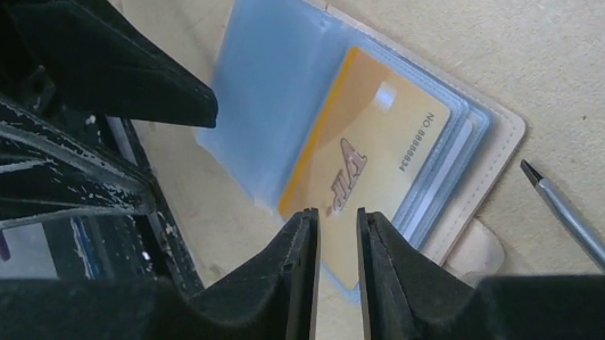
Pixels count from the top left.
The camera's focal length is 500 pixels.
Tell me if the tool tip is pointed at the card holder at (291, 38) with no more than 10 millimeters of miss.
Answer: No
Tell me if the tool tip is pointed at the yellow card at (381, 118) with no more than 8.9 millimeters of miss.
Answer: No
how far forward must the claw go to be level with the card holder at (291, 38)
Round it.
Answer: 9 centimeters
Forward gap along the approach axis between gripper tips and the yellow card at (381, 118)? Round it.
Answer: 5 centimeters
